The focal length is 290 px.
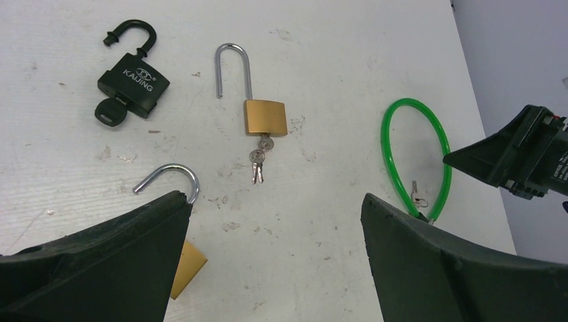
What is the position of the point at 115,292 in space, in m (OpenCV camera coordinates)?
(-0.050, 0.038, 0.086)

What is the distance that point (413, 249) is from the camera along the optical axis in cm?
8.7

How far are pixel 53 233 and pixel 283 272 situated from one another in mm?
250

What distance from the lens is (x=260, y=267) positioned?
35.7 centimetres

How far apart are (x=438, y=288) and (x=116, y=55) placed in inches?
14.58

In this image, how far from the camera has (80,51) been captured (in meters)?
0.306

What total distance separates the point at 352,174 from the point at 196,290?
276 millimetres

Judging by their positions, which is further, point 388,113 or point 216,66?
point 388,113

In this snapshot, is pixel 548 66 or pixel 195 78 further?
pixel 548 66

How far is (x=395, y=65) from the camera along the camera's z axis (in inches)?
21.97

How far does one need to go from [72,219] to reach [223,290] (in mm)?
172

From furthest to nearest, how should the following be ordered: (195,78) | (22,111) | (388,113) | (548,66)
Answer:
(548,66) → (388,113) → (195,78) → (22,111)

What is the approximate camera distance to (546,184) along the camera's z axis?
1.069ft

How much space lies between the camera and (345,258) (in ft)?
1.374

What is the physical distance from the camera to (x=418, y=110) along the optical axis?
22.26 inches

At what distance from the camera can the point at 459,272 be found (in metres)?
0.064

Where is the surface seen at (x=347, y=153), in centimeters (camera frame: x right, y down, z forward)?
(10.3, -1.7, 45.8)
